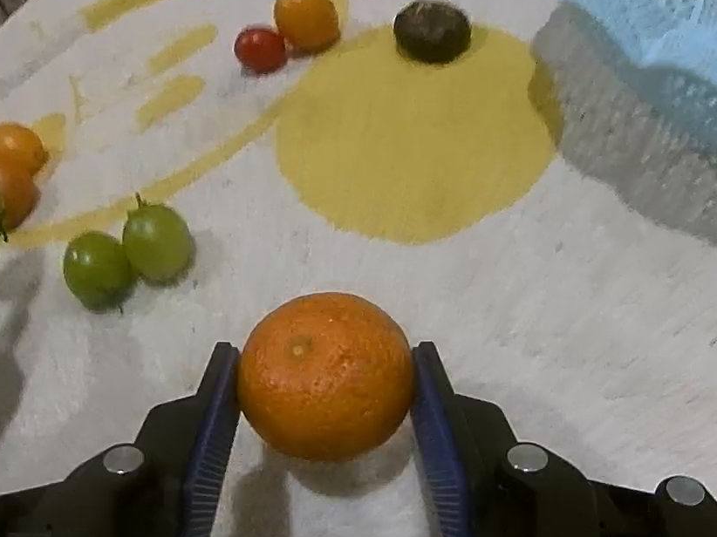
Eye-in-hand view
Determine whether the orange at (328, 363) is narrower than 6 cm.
Yep.
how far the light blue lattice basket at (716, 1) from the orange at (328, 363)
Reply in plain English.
The distance separating the light blue lattice basket at (716, 1) and the orange at (328, 363) is roughly 28.6 cm.
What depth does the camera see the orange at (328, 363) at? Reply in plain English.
The distance between the lens and the orange at (328, 363) is 10.2 cm.
